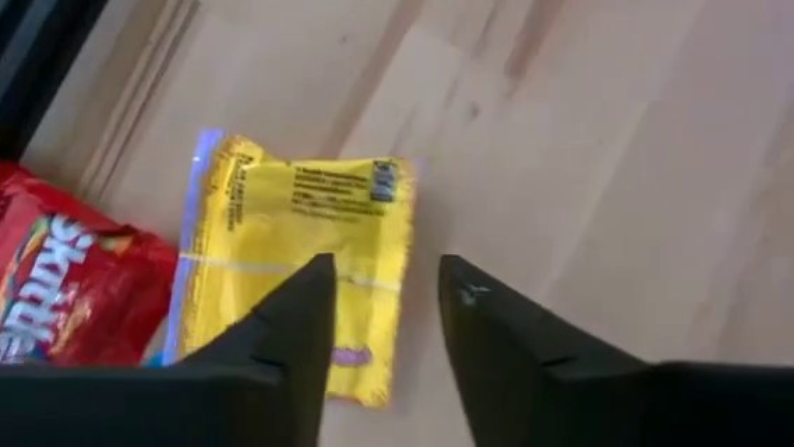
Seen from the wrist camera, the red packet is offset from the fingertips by 10.4 centimetres left.
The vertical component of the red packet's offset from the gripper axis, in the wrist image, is 1.6 centimetres down.
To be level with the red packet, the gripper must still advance 2.2 centimetres.
